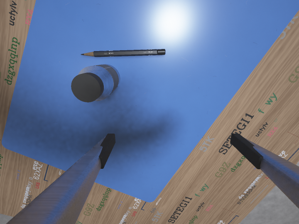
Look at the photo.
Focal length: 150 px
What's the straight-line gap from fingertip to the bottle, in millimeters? About 96 mm.
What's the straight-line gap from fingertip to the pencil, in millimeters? About 155 mm.
